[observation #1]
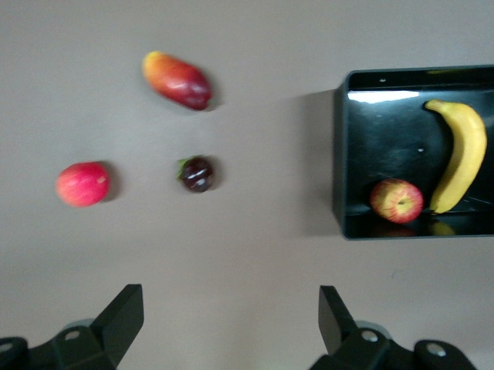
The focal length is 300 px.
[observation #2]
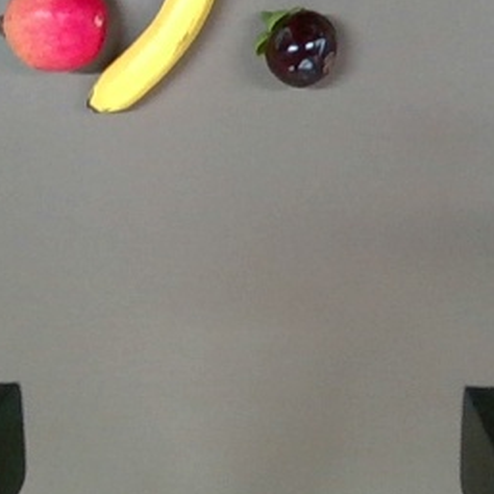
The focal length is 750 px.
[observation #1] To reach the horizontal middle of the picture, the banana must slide left.
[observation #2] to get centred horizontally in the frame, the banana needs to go right.
